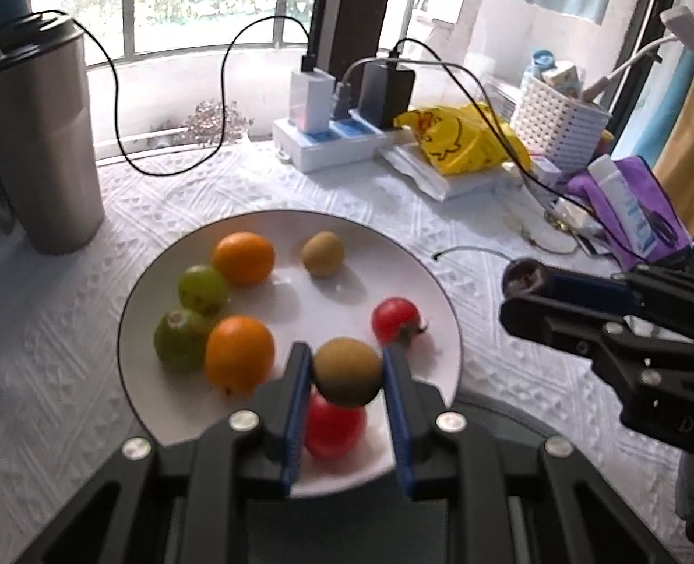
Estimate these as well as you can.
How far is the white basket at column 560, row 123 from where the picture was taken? 12.9 inches.
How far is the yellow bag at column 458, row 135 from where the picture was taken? 11.6 inches.
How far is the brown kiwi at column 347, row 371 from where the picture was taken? 4.3 inches.
